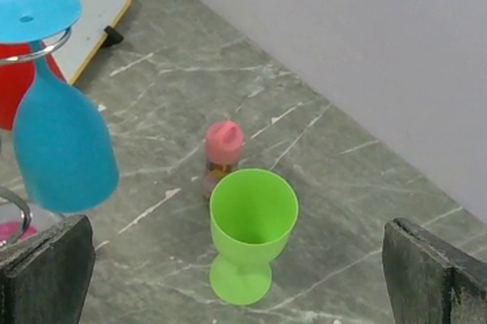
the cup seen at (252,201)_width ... 7.1 cm
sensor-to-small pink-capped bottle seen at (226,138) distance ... 57.2 cm
